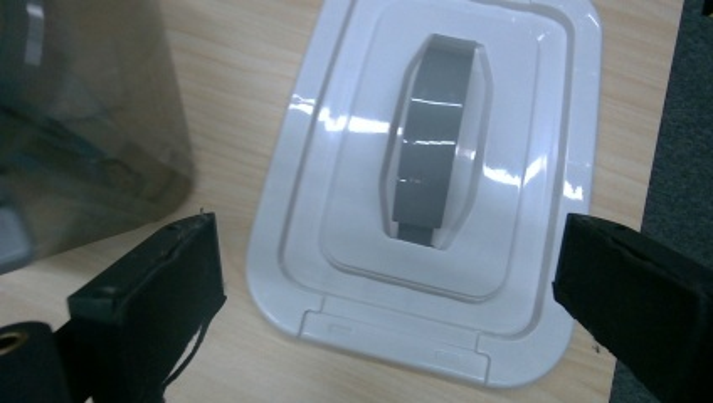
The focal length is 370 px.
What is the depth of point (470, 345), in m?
0.185
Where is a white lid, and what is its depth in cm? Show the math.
Location: (446, 309)
Opposite edges: (275, 156), (588, 200)
Size in the image = sqrt((588 - 275)**2 + (200 - 156)**2) = 316 px
True size ~ 17.5 cm
Depth = focal length * true size / size in the image = 370 * 17.5 / 316 = 20.5 cm
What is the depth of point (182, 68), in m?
0.224
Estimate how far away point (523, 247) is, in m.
0.197
